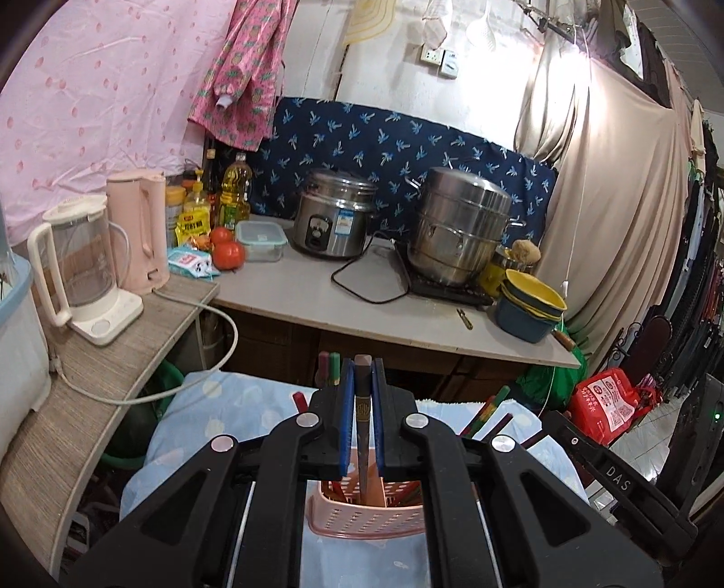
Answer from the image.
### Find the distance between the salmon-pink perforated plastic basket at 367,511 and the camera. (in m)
Around 0.186 meters.

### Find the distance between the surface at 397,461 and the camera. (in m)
Around 0.063 meters.

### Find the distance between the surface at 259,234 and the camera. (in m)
Around 0.753 meters.

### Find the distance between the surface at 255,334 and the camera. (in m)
Around 0.746 meters.

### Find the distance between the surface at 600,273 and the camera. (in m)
Around 0.914 meters.

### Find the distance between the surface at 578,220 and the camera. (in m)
Around 0.792 meters.

